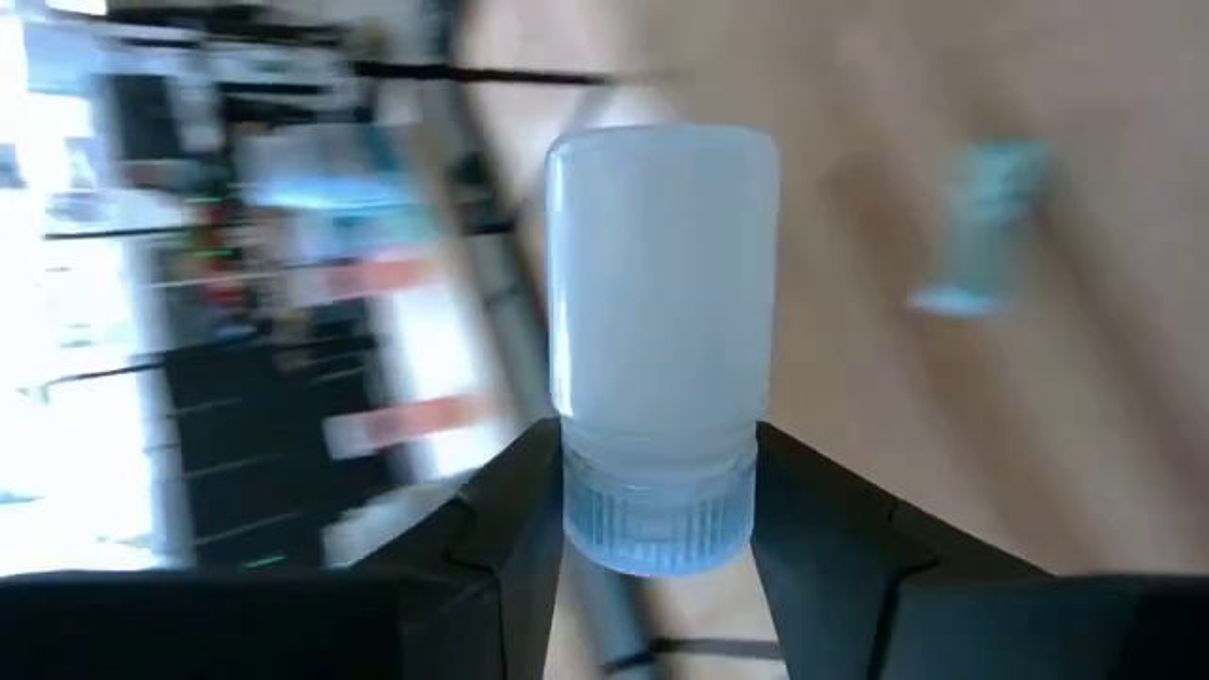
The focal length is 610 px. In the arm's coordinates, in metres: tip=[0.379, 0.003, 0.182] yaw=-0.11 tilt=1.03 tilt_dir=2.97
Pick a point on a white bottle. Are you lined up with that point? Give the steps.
White bottle: pixel (660, 340)
Spot straight below the gripper: (1122, 316)
Error right in the picture ≈ 0.011 m (as if seen from straight overhead; perspective puts the point's pixel left of the landing spot)
Error up in the picture ≈ 0.024 m (as if seen from straight overhead; perspective puts the point's pixel below the landing spot)
Picture right, in the arm's axes = (cos(yaw), sin(yaw)) = (cos(-0.11), sin(-0.11)) = (0.994, -0.110)
Picture up, in the arm's axes = (-sin(yaw), cos(yaw)) = (0.110, 0.994)
Move = error right × picture right + error up × picture up = 0.011 × (0.994, -0.110) + 0.024 × (0.110, 0.994) = (0.014, 0.023) m
Goal = tip + move = (0.379, 0.003) + (0.014, 0.023) = (0.393, 0.026) m
Length of the move = √(0.014² + 0.023²) = 0.027 m
Lined up (within 0.02 m)? 0.027 ≥ 0.02, so no
